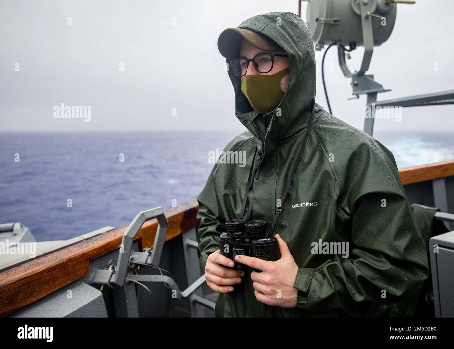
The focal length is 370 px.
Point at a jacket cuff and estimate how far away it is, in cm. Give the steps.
Pixel: (303, 286)
Edges: (301, 308), (305, 267)
Apparent size = sqrt((305 - 301)^2 + (308 - 267)^2) = 41 px
Real size ≈ 8.1 cm
Distance from the camera = focal length * real size / apparent size = 370 * 8.1 / 41 = 73.1 cm
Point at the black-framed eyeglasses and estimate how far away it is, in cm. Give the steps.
Pixel: (257, 63)
Edges: (231, 67), (287, 56)
Apparent size = sqrt((287 - 231)^2 + (67 - 56)^2) = 57 px
Real size ≈ 13.2 cm
Distance from the camera = focal length * real size / apparent size = 370 * 13.2 / 57 = 85.7 cm
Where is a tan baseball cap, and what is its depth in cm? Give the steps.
Pixel: (236, 38)
Edges: (217, 42), (279, 46)
Apparent size = sqrt((279 - 217)^2 + (46 - 42)^2) = 62 px
Real size ≈ 15.0 cm
Distance from the camera = focal length * real size / apparent size = 370 * 15.0 / 62 = 89.5 cm
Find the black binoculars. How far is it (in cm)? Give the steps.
Pixel: (247, 243)
Edges: (219, 237), (280, 252)
Apparent size = sqrt((280 - 219)^2 + (252 - 237)^2) = 63 px
Real size ≈ 13.3 cm
Distance from the camera = focal length * real size / apparent size = 370 * 13.3 / 63 = 78.1 cm
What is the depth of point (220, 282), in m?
0.819
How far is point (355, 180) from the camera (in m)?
0.755
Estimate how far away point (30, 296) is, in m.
0.851
